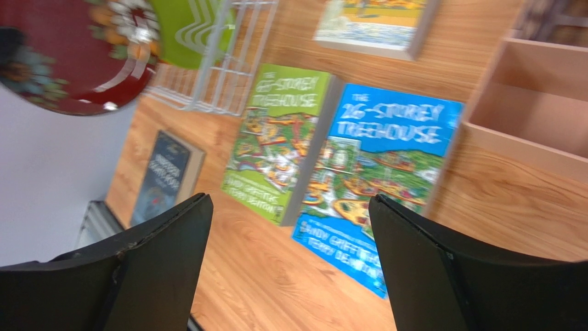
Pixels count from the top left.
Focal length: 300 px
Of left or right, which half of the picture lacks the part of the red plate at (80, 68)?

Right.

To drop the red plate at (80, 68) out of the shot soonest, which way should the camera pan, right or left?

Right.

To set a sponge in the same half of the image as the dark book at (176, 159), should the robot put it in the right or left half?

Left.

